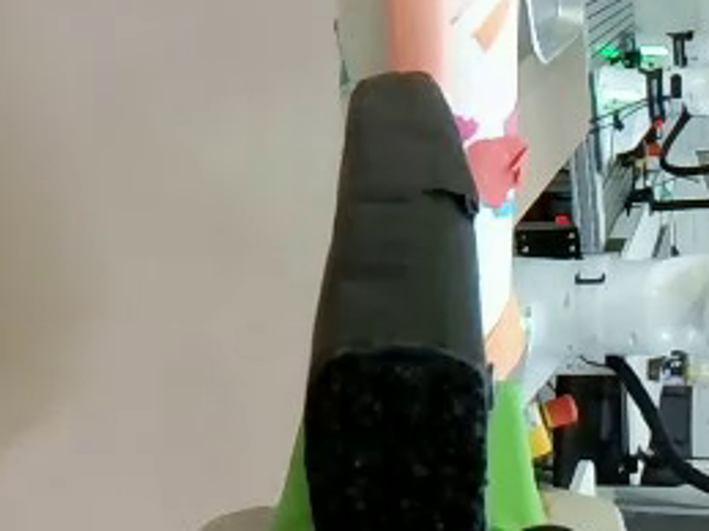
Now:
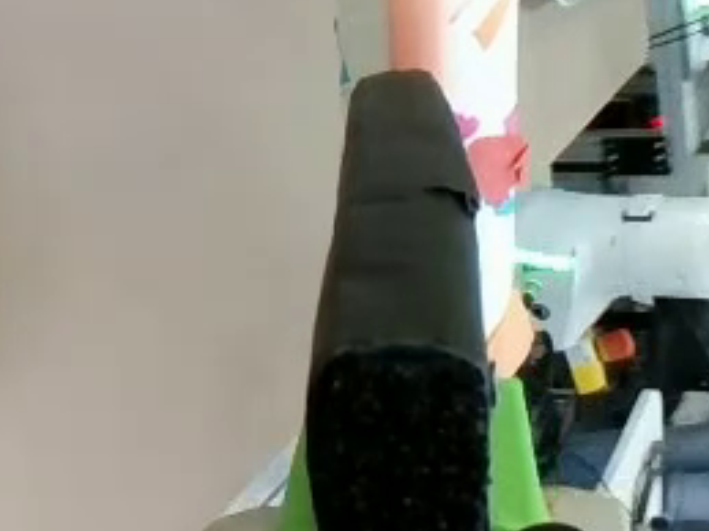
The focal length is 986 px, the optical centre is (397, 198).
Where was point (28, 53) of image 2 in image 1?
[160, 16]
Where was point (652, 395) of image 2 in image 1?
[588, 467]
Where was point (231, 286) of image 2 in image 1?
[299, 277]
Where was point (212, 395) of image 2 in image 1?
[282, 383]
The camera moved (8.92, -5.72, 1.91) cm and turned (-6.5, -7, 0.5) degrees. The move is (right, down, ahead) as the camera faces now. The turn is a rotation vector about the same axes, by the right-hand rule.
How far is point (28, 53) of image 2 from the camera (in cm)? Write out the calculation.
Same point in image 1: (160, 16)
Lens distortion: too large to triangulate
Estimated depth ≈ 34.4 cm
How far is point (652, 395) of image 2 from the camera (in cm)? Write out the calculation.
Same point in image 1: (588, 467)
Lens distortion: too large to triangulate
Estimated depth ≈ 146.6 cm
